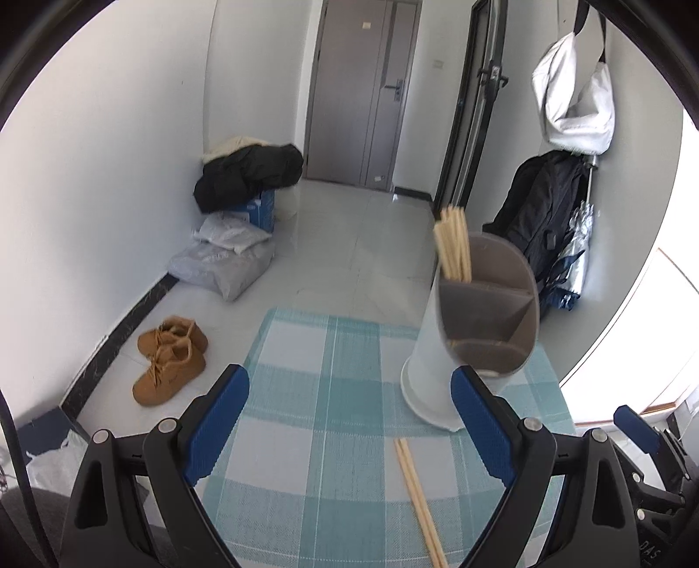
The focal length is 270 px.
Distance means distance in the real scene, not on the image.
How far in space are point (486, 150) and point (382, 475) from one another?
1190 millimetres

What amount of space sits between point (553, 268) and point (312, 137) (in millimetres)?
2355

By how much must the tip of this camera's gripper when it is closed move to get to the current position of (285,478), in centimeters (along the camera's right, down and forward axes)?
(-5.7, 12.7, 6.7)

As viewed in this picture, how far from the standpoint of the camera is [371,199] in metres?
2.13

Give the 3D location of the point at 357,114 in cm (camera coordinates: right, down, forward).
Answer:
(7.4, -160.5, 195.7)

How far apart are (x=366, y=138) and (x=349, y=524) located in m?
2.51

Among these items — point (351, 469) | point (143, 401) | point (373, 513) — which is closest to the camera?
point (373, 513)

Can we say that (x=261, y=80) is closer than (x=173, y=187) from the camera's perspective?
No

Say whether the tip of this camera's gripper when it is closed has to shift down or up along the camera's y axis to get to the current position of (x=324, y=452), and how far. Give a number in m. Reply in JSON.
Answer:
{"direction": "down", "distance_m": 0.112}

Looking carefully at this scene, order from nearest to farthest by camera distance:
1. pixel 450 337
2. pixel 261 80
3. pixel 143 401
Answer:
pixel 450 337, pixel 143 401, pixel 261 80

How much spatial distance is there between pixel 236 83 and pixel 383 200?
150.1cm

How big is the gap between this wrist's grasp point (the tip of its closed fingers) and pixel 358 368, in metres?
0.19

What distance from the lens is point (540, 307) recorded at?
49.5 cm

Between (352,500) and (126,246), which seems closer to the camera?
(352,500)

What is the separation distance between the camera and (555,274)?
0.42m

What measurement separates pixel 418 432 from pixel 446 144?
2338 millimetres

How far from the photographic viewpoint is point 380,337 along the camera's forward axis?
14.14 inches

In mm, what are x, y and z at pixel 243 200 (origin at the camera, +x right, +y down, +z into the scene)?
(-427, -399, 992)

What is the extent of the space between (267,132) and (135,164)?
117.8 centimetres

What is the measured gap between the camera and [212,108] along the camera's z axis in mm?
893

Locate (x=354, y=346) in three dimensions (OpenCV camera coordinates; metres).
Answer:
(0.007, 0.062, 0.340)

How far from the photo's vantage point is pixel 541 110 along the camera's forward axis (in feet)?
1.03

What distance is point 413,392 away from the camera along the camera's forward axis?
26.2cm

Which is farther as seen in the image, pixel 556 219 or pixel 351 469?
pixel 556 219

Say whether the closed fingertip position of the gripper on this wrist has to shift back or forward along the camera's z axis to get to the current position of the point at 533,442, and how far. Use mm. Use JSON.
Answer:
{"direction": "back", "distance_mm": 73}

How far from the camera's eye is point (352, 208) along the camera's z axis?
1904 mm

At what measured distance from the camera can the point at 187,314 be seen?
879 millimetres
